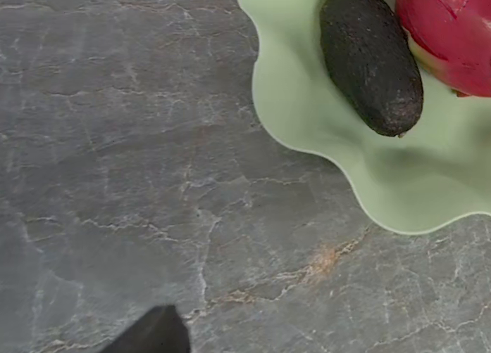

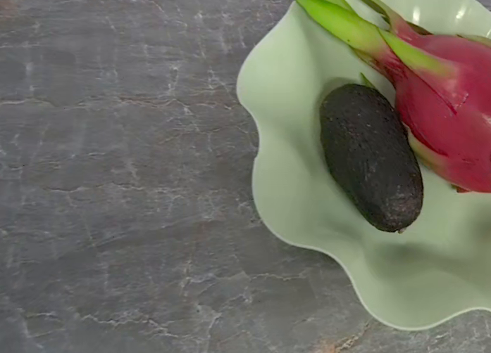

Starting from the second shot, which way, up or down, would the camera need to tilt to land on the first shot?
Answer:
down
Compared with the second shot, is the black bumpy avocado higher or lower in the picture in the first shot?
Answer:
higher
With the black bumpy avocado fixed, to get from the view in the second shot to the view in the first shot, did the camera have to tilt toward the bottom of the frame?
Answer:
yes
